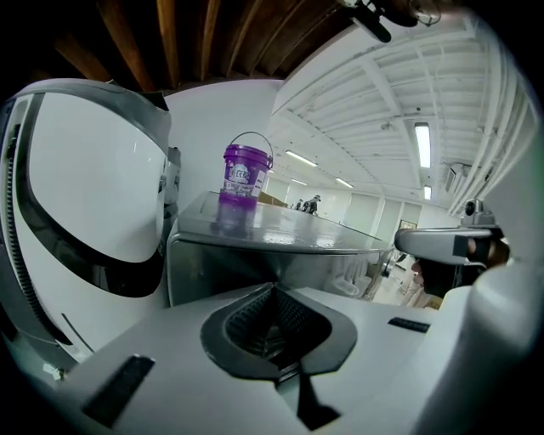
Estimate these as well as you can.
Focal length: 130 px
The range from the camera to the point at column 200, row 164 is 1.2 m.
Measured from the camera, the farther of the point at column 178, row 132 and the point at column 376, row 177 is the point at column 376, row 177.
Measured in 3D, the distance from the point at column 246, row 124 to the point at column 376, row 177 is 4.3 m.
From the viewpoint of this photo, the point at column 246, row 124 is 1.3 m away.
